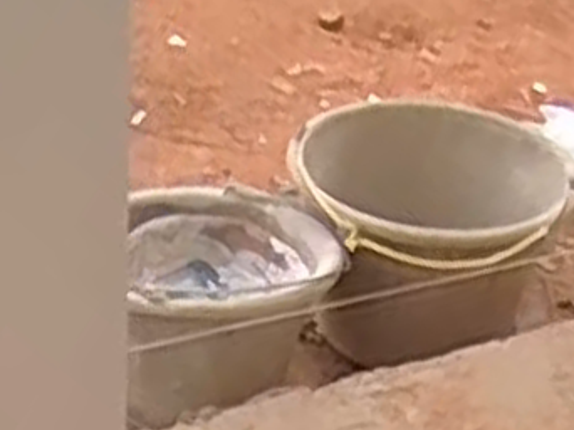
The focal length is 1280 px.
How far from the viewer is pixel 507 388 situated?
1034 mm

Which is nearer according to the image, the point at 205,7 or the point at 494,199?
the point at 494,199

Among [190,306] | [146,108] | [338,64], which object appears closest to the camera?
[190,306]

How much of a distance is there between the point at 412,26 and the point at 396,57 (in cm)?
17.5

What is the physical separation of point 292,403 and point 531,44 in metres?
1.312

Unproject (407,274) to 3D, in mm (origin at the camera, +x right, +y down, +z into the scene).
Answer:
(107, 53, 1143)

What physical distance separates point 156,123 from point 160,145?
0.200ft

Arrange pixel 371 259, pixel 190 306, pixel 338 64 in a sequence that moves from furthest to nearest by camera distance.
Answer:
1. pixel 338 64
2. pixel 371 259
3. pixel 190 306

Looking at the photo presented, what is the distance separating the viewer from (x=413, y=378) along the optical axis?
104.1cm

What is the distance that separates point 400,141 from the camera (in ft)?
4.400

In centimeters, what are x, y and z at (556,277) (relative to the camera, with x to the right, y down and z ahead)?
(30.6, 7.1, 146.3)

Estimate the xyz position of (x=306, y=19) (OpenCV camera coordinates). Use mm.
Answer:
(32, -327, 2145)

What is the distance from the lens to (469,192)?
1353mm

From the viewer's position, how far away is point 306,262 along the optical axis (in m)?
1.215

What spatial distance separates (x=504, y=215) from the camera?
1352 mm

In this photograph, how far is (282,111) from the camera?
73.24 inches

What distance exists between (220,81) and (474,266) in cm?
81.0

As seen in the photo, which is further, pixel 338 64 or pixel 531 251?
pixel 338 64

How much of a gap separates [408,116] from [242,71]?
0.643m

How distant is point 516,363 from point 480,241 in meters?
0.135

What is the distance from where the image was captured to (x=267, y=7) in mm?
2148

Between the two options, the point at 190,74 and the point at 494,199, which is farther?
the point at 190,74

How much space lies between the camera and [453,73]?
6.825ft
